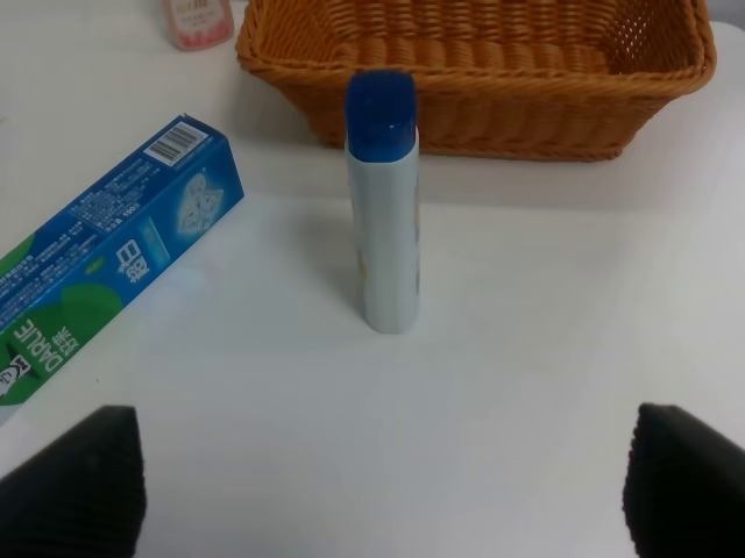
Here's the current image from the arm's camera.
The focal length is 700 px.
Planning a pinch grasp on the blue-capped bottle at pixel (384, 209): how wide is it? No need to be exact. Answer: Something like 3 cm.
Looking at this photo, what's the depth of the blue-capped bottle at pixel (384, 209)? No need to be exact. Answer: Roughly 33 cm from the viewpoint.
